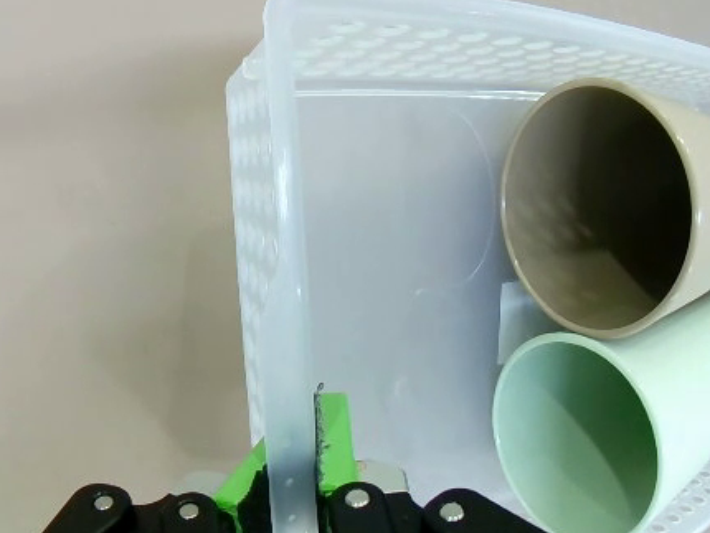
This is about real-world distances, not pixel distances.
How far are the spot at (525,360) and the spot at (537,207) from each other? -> 61 mm
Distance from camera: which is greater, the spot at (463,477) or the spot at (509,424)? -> the spot at (463,477)
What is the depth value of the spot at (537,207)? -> 234 mm
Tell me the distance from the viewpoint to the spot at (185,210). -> 224 mm
